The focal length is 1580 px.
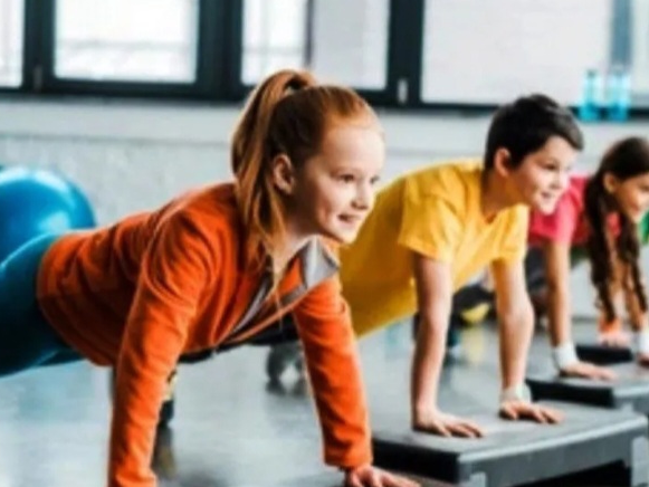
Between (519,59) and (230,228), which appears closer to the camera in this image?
(230,228)

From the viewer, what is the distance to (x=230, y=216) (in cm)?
215

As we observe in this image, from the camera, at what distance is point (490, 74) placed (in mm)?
6587

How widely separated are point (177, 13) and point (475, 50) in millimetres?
1264

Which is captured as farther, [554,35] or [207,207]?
[554,35]

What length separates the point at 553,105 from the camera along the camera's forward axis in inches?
120

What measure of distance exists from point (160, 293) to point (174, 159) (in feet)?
14.8

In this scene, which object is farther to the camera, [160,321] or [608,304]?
[608,304]

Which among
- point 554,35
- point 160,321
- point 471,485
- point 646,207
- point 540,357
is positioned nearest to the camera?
point 160,321

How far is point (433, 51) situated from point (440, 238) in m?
3.70

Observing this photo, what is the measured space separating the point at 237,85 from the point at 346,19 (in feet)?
1.75

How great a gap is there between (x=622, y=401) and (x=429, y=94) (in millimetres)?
3146

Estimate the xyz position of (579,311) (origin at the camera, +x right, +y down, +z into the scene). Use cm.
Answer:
(105, 28, 652)

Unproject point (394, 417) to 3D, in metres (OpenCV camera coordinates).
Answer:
(0.17, 0.42, 3.80)

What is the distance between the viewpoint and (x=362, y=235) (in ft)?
10.7

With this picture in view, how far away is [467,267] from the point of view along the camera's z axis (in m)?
3.16

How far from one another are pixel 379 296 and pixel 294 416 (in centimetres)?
67

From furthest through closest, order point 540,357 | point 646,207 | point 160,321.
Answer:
point 540,357, point 646,207, point 160,321

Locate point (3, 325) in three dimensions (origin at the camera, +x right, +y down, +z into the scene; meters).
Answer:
(-0.50, 0.13, 2.45)

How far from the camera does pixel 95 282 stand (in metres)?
2.34

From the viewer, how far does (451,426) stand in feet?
9.49

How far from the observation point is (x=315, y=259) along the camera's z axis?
2280 mm

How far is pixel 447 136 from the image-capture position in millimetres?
6487
